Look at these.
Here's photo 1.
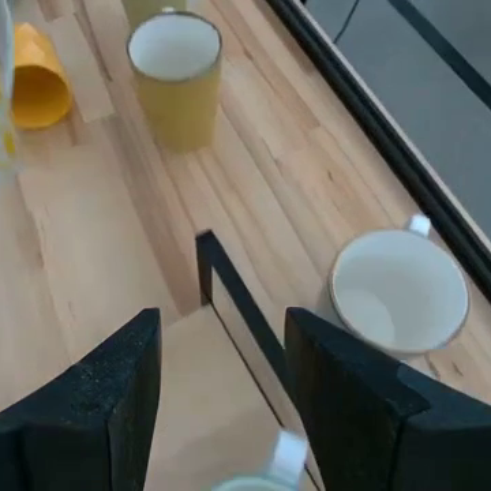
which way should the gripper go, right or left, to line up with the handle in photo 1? Right.
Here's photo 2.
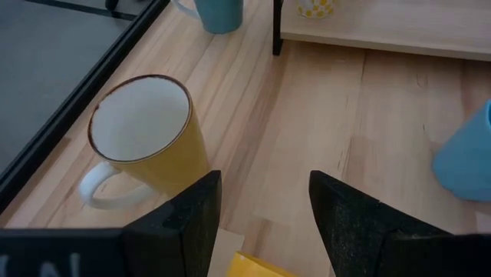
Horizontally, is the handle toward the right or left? Left.
